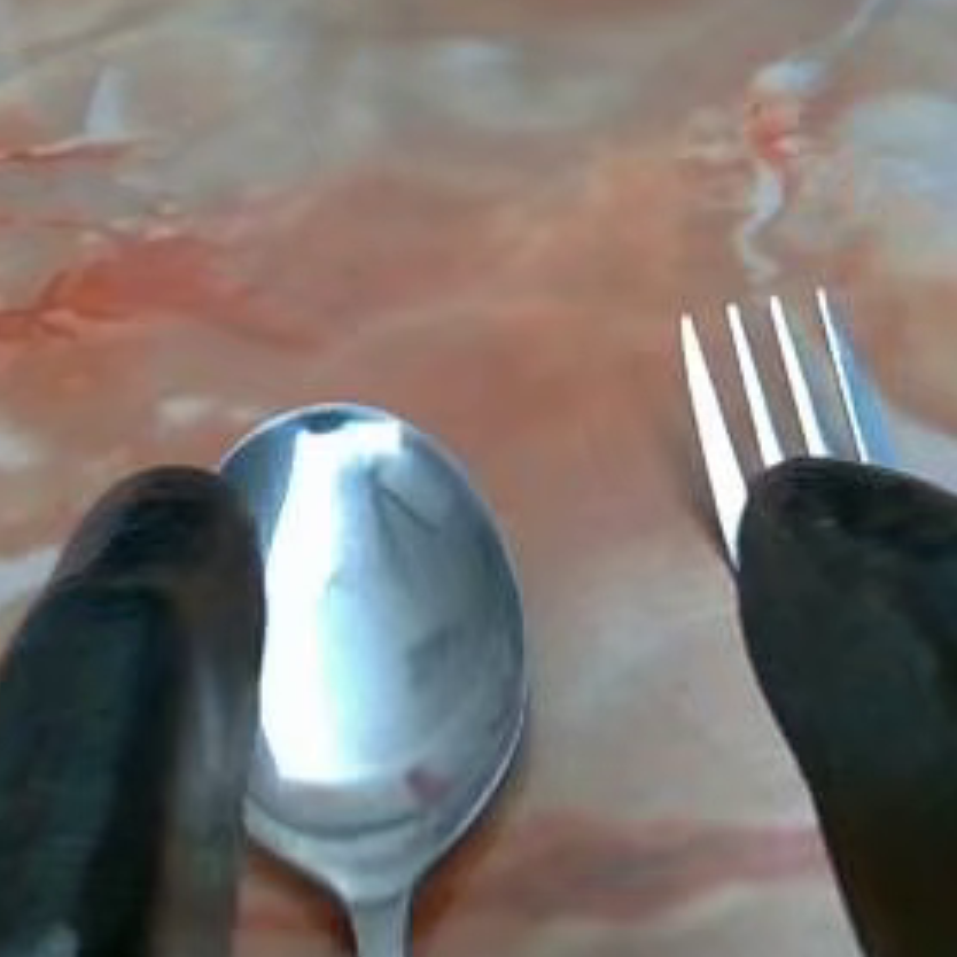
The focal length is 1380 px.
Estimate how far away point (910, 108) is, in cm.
23.2
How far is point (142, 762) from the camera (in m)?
0.065
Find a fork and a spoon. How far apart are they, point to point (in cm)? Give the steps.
Fork: at (858, 432), depth: about 17.3 cm
Spoon: at (394, 676), depth: about 14.7 cm
Offset in the image plane: about 6.4 cm
Depth offset = 17.3 - 14.7 = 2.6 cm
Distance = sqrt(offset in the image plane^2 + depth offset^2) = sqrt(6.4^2 + 2.6^2) = 6.9 cm
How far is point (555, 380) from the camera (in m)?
0.188
